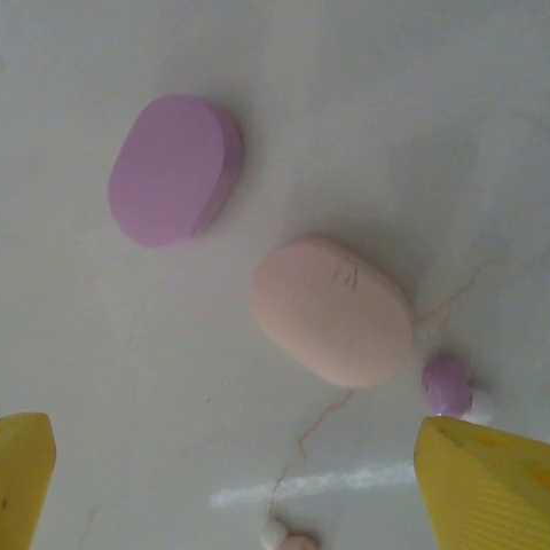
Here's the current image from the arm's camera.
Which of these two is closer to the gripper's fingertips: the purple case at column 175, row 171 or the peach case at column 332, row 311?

peach case

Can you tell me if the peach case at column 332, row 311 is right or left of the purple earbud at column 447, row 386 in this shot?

left

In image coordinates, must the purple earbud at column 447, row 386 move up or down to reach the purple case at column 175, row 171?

up

